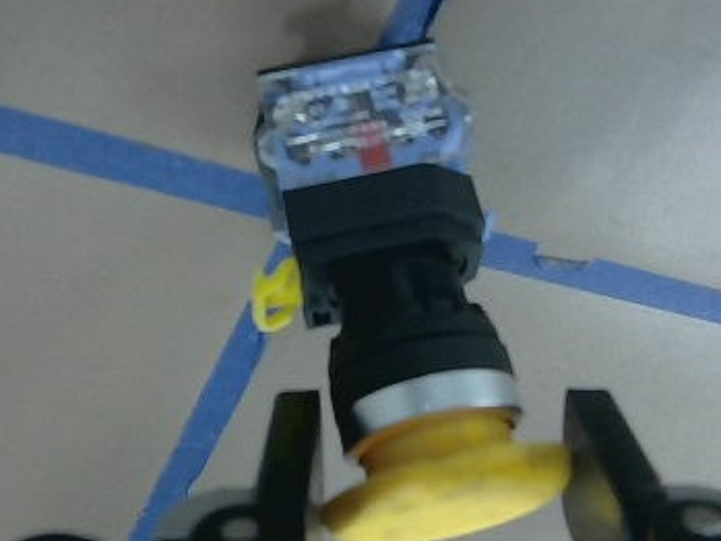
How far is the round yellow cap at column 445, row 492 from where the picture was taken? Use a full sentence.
From the lens, the round yellow cap at column 445, row 492 is about 0.133 m away.
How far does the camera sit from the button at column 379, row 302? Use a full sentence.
The camera sees the button at column 379, row 302 at a depth of 0.150 m.
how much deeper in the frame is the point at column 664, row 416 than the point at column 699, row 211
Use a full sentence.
The range offset of the point at column 664, row 416 beyond the point at column 699, row 211 is 0.039 m.
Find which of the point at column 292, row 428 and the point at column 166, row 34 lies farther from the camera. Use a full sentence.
Between the point at column 166, row 34 and the point at column 292, row 428, the one that lies farther from the camera is the point at column 166, row 34.
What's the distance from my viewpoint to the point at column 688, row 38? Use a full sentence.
From the lens, the point at column 688, row 38 is about 0.183 m away.
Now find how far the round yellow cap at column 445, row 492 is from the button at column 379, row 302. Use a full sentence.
Going straight from the button at column 379, row 302 to the round yellow cap at column 445, row 492 covers 0.032 m.
